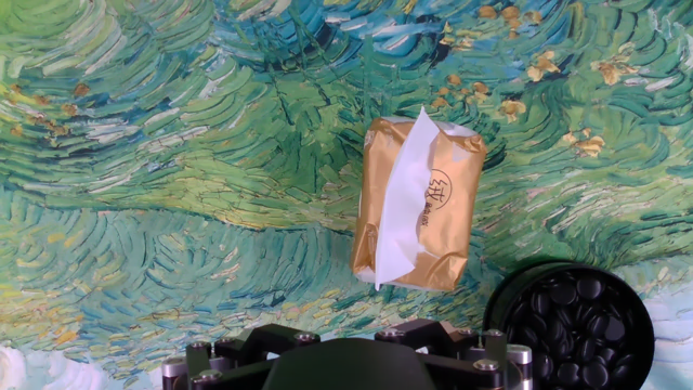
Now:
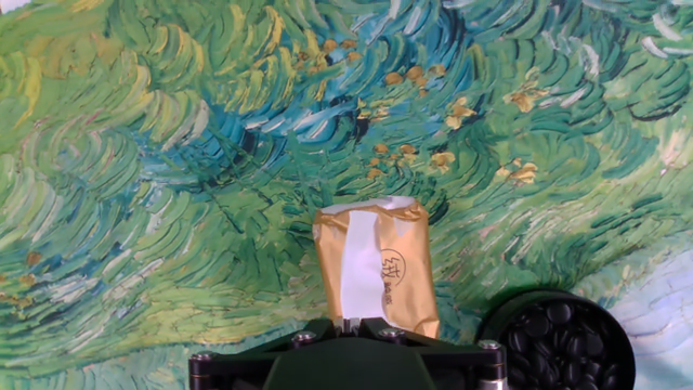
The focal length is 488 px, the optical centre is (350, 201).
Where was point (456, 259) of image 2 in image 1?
[496, 212]
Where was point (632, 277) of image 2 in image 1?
[668, 281]
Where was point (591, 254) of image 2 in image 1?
[633, 245]
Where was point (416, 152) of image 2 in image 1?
[488, 93]
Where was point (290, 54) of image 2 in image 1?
out of view
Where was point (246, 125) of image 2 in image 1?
[326, 17]
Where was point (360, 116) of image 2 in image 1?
[442, 41]
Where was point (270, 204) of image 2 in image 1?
[327, 103]
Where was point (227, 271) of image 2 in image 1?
[267, 158]
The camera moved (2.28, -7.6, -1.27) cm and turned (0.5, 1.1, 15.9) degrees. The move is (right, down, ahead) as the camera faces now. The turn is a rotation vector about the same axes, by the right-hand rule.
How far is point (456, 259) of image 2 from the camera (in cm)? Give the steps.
Same point in image 1: (496, 212)
Lens distortion: small
With the camera's turn undone = (496, 212) rotated by (-0.5, -1.1, -15.9) degrees = (484, 177)
Parallax in y = 177 - 259 = -82 px
Pixels from centre = 177 - 201 = -24 px
Depth = (focal length × move down - pixels from centre × move ahead) / parallax = (488 × (-7.6) - (-24) × (-1.27)) / (-82) = (-3708.8 - 30.48) / (-82) = -3739.28 / (-82) = 45.6 cm
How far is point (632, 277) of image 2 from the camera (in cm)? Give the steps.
Same point in image 1: (668, 281)
Lens distortion: small
With the camera's turn undone = (668, 281) rotated by (-0.5, -1.1, -15.9) degrees = (665, 196)
Parallax in y = 196 - 277 = -81 px
Pixels from centre = 196 - 201 = -5 px
Depth = (focal length × move down - pixels from centre × move ahead) / parallax = (488 × (-7.6) - (-5) × (-1.27)) / (-81) = (-3708.8 - 6.35) / (-81) = -3715.15 / (-81) = 45.9 cm
